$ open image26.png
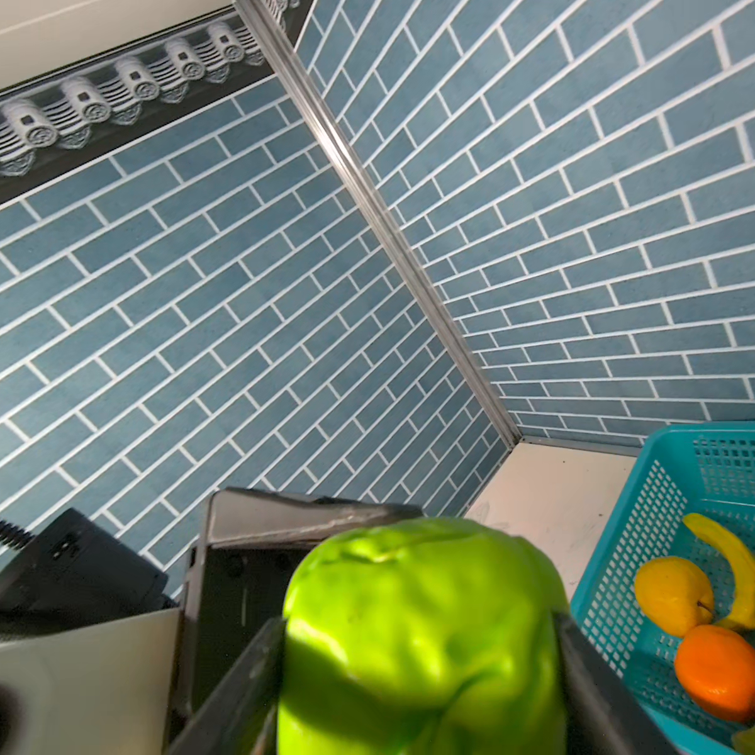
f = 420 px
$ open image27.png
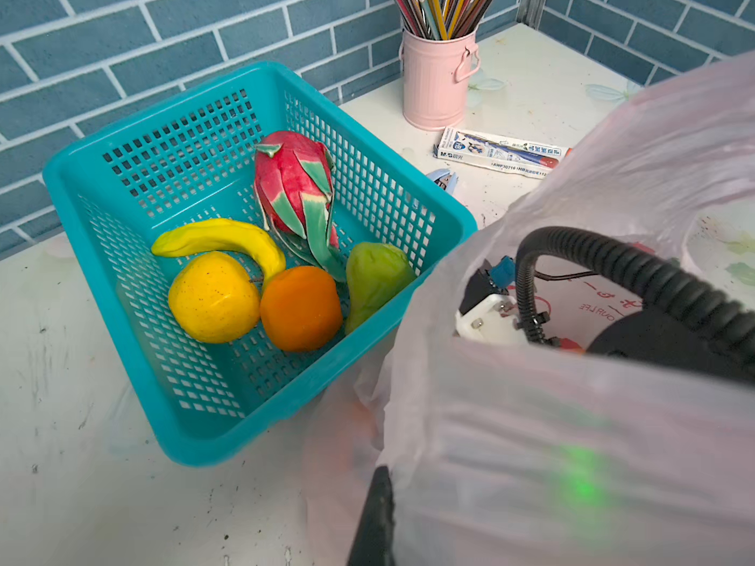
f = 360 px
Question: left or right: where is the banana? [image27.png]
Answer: Left.

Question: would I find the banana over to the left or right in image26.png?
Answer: Right.

